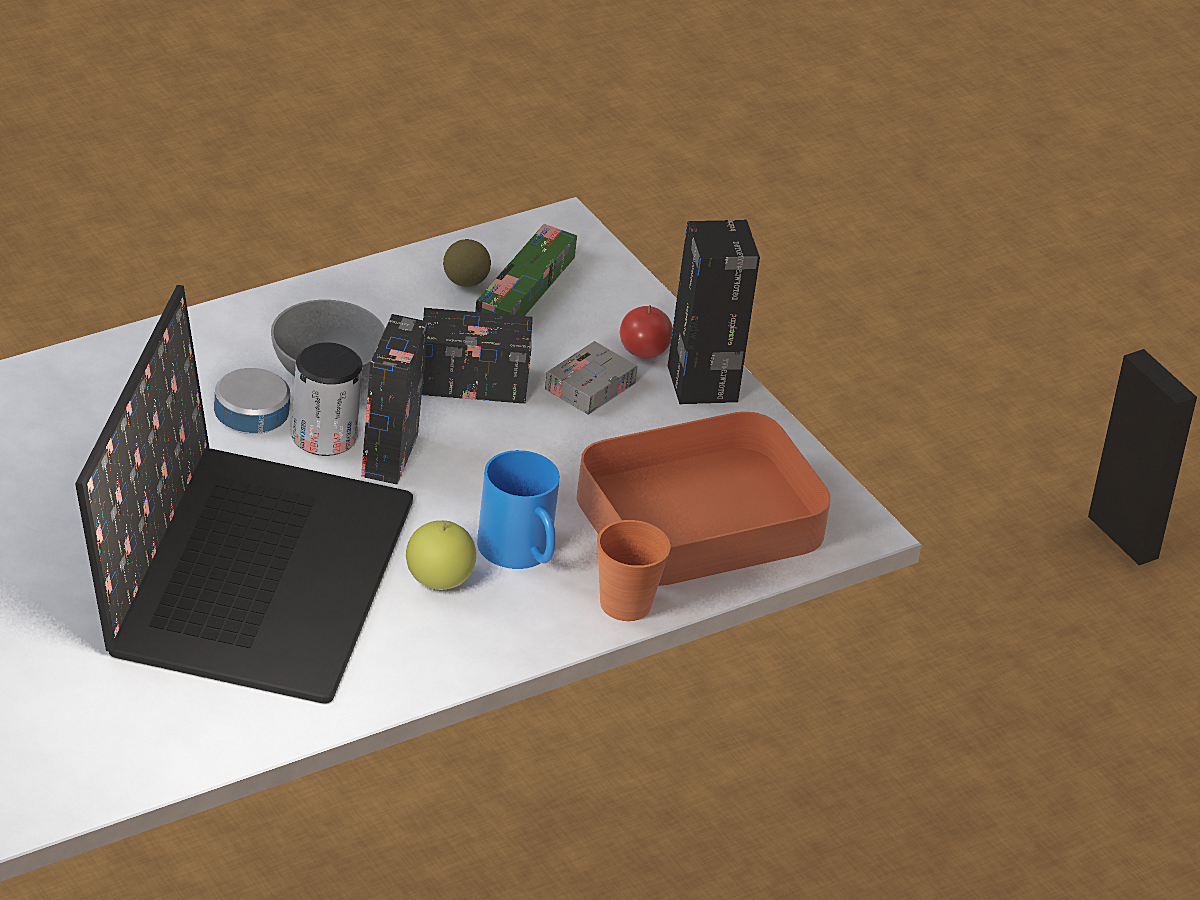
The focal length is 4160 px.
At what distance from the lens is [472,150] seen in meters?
6.747

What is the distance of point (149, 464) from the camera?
14.582 feet

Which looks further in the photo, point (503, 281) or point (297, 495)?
point (503, 281)

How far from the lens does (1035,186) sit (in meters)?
6.826

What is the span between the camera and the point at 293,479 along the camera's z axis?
4619 mm

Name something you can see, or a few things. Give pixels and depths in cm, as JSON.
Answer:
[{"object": "can", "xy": [252, 400], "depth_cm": 468.4}, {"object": "box", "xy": [591, 377], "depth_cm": 479.2}]

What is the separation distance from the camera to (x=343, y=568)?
450.9 centimetres

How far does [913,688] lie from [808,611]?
0.674ft

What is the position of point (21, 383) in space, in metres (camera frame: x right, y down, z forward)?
(-0.656, -0.075, 4.723)

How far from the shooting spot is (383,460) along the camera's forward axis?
463.0 centimetres

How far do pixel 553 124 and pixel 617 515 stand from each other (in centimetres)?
235.2

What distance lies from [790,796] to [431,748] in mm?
489

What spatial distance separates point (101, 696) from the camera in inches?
170.46

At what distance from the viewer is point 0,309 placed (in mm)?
6295

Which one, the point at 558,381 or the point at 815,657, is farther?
the point at 815,657

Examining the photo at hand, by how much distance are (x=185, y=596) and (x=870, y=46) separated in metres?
2.935

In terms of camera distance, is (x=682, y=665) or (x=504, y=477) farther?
(x=682, y=665)

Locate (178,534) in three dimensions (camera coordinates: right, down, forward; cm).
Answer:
(-45.8, 9.2, 452.6)
